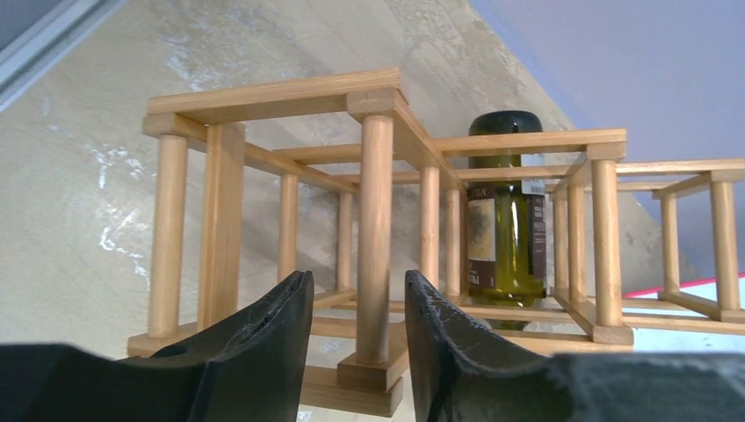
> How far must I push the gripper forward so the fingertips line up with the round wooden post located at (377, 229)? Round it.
About 0.01 m
